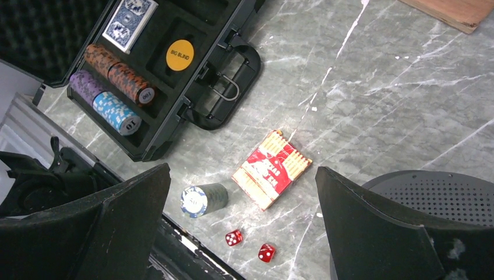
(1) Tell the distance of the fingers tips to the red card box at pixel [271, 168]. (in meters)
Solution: 0.193 m
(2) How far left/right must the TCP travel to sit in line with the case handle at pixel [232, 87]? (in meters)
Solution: 0.022 m to the left
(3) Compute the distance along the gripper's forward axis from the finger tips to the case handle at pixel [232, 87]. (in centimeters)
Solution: 21.1 cm
